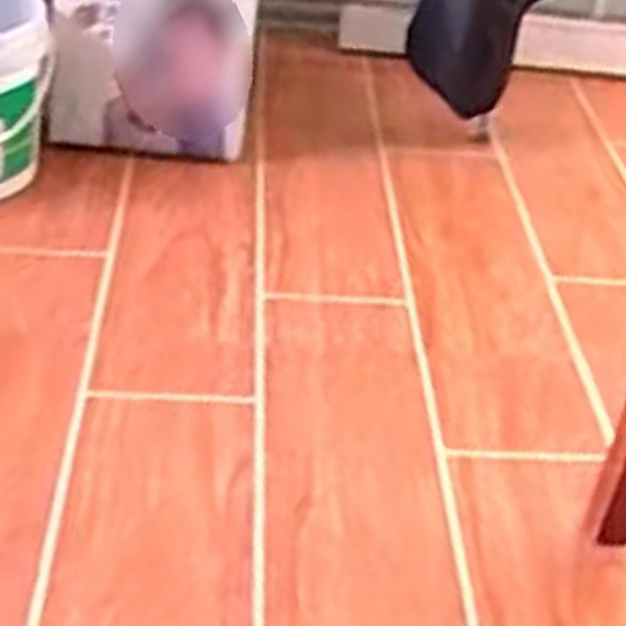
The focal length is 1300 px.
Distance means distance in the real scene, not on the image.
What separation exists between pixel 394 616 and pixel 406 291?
1.463 feet

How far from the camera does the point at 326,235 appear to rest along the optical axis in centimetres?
136.9

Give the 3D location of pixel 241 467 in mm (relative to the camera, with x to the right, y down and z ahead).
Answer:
(-55, 119, 1034)

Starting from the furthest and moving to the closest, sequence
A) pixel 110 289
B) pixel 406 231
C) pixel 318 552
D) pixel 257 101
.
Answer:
pixel 257 101, pixel 406 231, pixel 110 289, pixel 318 552

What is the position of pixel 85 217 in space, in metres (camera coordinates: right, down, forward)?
(-0.231, -0.098, 1.339)

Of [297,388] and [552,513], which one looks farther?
[297,388]

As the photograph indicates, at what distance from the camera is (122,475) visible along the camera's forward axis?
3.341 ft

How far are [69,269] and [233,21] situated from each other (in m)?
0.36

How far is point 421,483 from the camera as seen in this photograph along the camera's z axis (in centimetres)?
103.2

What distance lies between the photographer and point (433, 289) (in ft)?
4.25

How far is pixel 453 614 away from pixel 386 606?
0.05 m

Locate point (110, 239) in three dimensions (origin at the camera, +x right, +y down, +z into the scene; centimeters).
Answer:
(-20.4, -7.5, 132.2)

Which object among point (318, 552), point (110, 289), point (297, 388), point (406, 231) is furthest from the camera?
point (406, 231)

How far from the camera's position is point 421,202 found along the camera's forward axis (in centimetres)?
144.3

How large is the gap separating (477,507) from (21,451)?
35.6 cm

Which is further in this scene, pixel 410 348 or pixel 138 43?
pixel 138 43

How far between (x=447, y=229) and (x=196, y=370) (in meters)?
0.37

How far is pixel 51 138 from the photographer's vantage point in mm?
1475

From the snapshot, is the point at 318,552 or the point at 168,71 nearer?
the point at 318,552

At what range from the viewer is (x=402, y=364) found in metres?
1.19

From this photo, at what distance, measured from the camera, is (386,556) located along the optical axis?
966 millimetres

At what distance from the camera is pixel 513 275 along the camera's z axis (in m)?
1.29

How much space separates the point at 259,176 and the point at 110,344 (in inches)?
14.24
